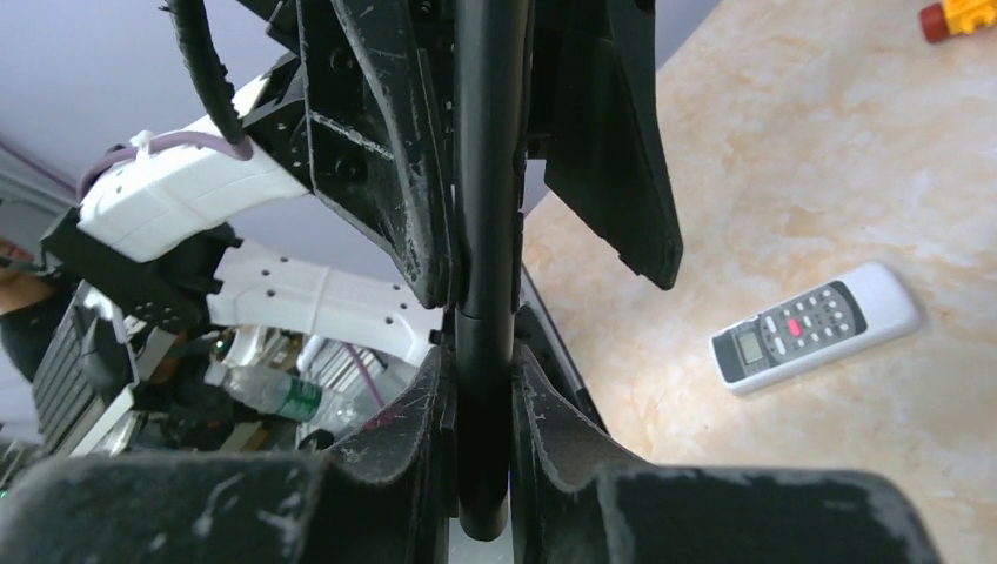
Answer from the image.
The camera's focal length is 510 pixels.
(1) Hey, how wide's the white remote @ (856, 311)?
Solution: 5.2cm.
